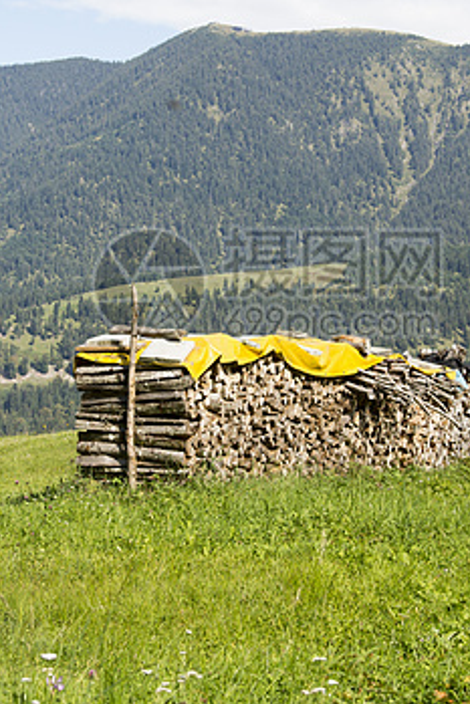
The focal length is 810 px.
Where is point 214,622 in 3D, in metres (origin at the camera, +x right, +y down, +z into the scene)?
(-0.16, 2.20, 6.84)

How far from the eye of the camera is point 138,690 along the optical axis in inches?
192

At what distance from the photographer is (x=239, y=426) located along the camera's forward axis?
15.9m

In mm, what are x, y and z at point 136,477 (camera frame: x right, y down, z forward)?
(-1681, 2143, 14263)

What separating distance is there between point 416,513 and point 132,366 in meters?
5.52

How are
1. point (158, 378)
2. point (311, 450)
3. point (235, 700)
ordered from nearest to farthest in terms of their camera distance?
1. point (235, 700)
2. point (158, 378)
3. point (311, 450)

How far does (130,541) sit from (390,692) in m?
4.85

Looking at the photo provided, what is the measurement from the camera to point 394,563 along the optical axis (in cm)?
886

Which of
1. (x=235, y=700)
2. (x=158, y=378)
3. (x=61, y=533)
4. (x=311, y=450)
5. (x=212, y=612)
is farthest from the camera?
(x=311, y=450)

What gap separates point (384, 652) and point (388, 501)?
20.0 feet

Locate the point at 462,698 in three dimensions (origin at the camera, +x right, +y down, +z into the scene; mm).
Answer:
(1548, 2347, 5669)

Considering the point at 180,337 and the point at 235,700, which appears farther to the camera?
the point at 180,337

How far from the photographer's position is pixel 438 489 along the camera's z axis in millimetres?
15695

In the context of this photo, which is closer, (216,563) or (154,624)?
(154,624)

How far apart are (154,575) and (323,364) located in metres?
9.25

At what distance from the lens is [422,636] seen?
21.8 feet

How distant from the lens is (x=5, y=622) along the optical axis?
22.5 feet

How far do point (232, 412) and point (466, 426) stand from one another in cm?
833

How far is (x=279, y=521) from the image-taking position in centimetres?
1090

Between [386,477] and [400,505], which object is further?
[386,477]

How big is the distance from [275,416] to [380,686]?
10855 mm

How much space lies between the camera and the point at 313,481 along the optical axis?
49.3ft

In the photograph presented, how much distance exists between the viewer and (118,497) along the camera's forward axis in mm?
13255
